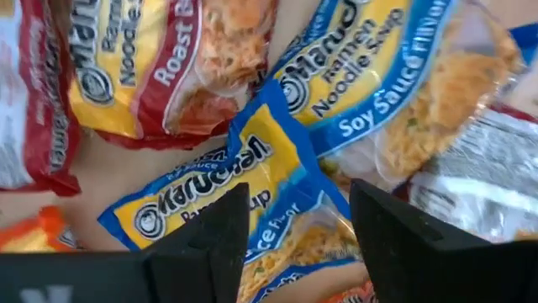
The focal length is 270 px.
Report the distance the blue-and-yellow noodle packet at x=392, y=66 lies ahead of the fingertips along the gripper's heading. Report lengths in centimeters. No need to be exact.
That'd be 5 cm.
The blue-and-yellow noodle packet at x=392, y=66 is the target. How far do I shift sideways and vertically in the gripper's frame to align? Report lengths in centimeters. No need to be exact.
To center the blue-and-yellow noodle packet at x=392, y=66 on the tool axis, the gripper moves 5 cm right and 5 cm up.
